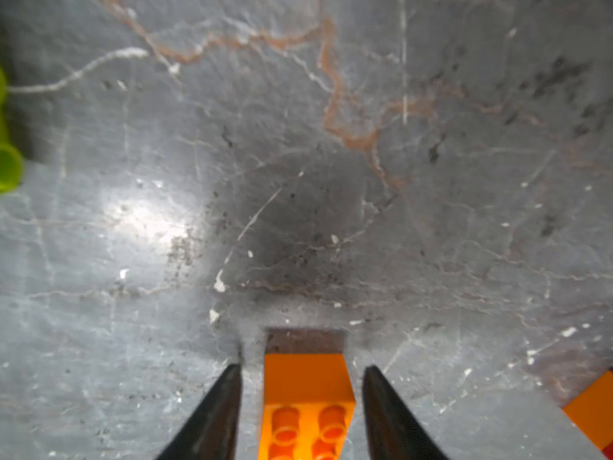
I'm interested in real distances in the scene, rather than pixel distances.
Report the point-to-point distance between the spot at pixel <152, 194> and the spot at pixel <511, 286>. No need to be exact. Tell me briefly.
Answer: ~130 millimeters
Report the point-to-point distance between the spot at pixel <101, 137> and the spot at pixel <597, 361>. No need to be exact. Tell me briefly.
Answer: ~224 millimeters
Report the point-to-point distance between the spot at pixel <313, 440> and the spot at pixel <81, 410>. No need to be exact. Tell me briefly.
Answer: ~91 millimeters
depth check: the spot at pixel <313, 440> vs the spot at pixel <152, 194>, which is farther
Tell me briefly.
Answer: The spot at pixel <313, 440>, I'd say.
Which of these two is further from the camera: the spot at pixel <81, 410>, the spot at pixel <101, 137>? Tell me briefly.
Answer: The spot at pixel <81, 410>, by depth.
